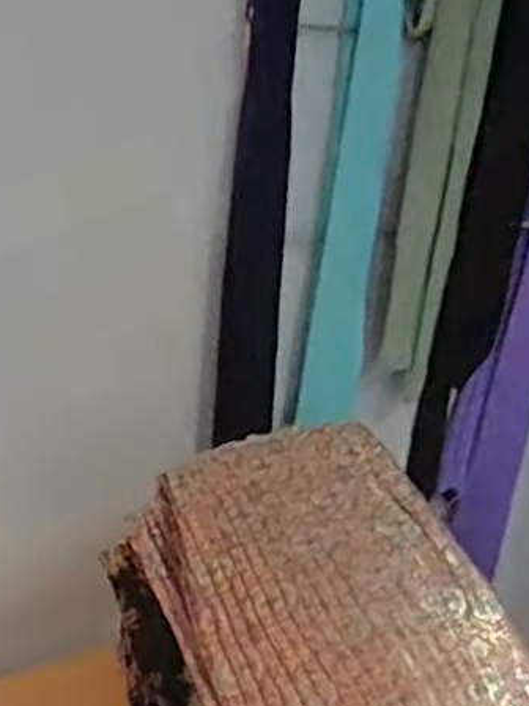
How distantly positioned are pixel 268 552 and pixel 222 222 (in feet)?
0.93

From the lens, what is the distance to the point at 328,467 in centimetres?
65.5

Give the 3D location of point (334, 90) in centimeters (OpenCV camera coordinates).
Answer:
(5.4, -19.2, 75.9)

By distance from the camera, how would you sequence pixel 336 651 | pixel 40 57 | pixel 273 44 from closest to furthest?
pixel 336 651 < pixel 273 44 < pixel 40 57

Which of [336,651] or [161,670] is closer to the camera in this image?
[336,651]

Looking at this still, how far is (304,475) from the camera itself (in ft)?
2.12

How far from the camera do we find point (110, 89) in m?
1.00

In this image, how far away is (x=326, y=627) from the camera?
1.786ft

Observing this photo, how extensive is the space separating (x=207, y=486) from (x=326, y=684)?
16.4 centimetres

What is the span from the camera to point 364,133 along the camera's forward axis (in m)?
0.78

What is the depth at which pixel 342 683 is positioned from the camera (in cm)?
51.1

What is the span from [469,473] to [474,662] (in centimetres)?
47.9

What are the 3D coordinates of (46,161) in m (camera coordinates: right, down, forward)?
(-0.218, -0.186, 1.026)

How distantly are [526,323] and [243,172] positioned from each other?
0.35 meters

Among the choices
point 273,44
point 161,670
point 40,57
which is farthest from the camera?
point 40,57

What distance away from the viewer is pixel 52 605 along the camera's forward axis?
942 millimetres

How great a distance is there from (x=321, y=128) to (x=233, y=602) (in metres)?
0.38

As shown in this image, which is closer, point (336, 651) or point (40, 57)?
point (336, 651)

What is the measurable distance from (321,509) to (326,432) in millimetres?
74

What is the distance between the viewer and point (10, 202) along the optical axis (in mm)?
1028

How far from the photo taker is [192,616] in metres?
0.56

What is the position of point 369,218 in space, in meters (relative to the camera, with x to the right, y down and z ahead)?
(0.088, -0.107, 0.815)
